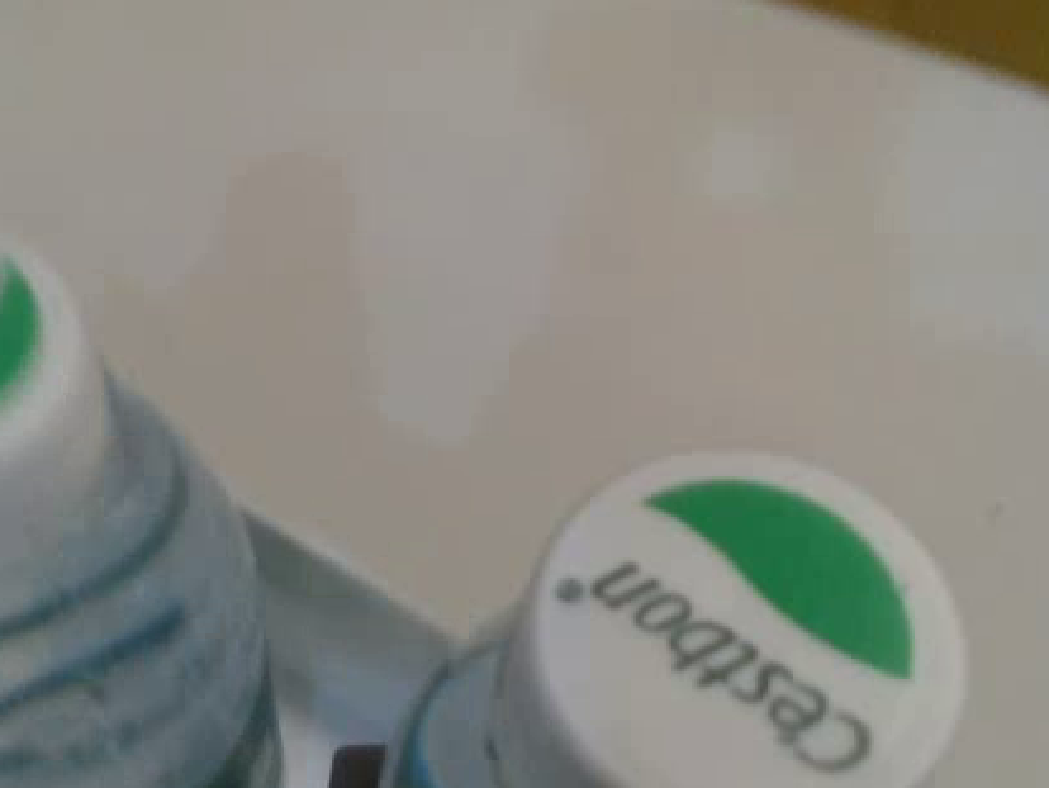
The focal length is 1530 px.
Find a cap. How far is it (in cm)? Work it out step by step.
Location: (731, 685)
Edge pixels: (533, 584), (932, 765)
Span in the image = √((932 − 533)² + (765 − 584)²) = 438 px
Actual span ≈ 3.5 cm
Depth = focal length × actual span / span in the image = 1530 × 3.5 / 438 = 12.2 cm
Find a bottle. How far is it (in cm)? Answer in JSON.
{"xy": [57, 594], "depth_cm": 20.0}
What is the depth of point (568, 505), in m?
0.38
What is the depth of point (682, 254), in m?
0.41
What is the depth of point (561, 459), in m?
0.39
